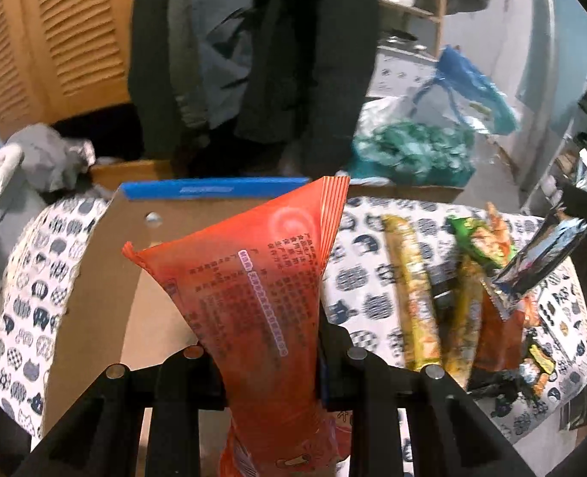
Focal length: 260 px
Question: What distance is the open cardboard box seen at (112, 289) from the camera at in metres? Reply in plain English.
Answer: Maybe 0.242 m.

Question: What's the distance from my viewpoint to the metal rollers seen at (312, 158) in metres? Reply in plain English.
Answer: The camera can't see the metal rollers from here.

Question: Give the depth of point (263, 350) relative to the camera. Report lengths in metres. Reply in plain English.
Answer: It's about 0.080 m away.

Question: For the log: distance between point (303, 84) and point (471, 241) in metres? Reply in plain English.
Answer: It comes to 0.477 m.

